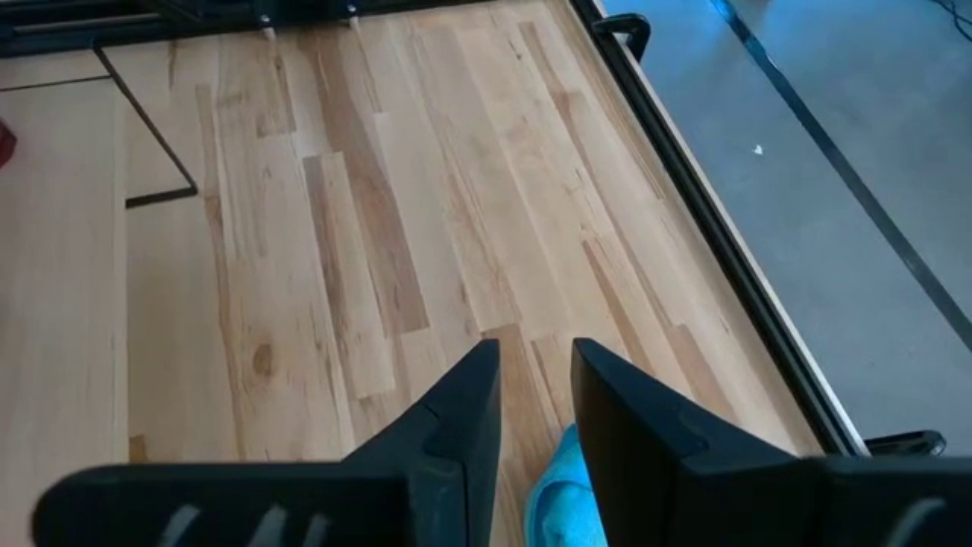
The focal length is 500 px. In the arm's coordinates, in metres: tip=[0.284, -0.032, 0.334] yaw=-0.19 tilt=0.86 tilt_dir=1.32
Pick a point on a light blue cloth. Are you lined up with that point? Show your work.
Light blue cloth: at (562, 521)
Spot straight below the gripper: (477, 496)
Error right in the image ≈ 0.062 m
Error up in the image ≈ -0.021 m
Image right, in the arm's axes = (cos(yaw), sin(yaw)) = (cos(-0.19), sin(-0.19)) = (0.982, -0.189)
Image up, in the arm's axes = (-sin(yaw), cos(yaw)) = (0.189, 0.982)
Move = error right × image right + error up × image up = 0.062 × (0.982, -0.189) + (-0.021) × (0.189, 0.982) = (0.057, -0.032) m
New position = tip + move = (0.284, -0.032) + (0.057, -0.032) = (0.341, -0.064) m
Length of the move = √(0.057² + (-0.032)²) = 0.065 m
Lined up (within 0.02 m)? 0.065 ≥ 0.02, so no
